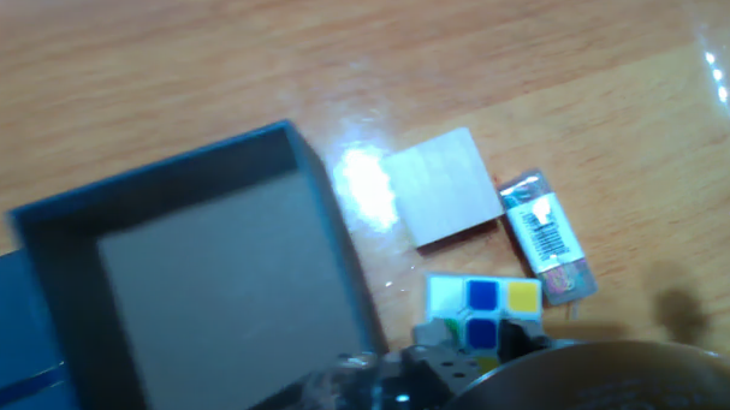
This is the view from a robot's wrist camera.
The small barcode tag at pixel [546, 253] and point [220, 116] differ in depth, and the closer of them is the small barcode tag at pixel [546, 253].
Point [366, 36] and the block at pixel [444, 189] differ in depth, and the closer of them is the block at pixel [444, 189].
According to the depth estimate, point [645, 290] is 385 millimeters from the camera.
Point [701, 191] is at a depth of 383 millimeters.
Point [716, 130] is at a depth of 383 millimeters.
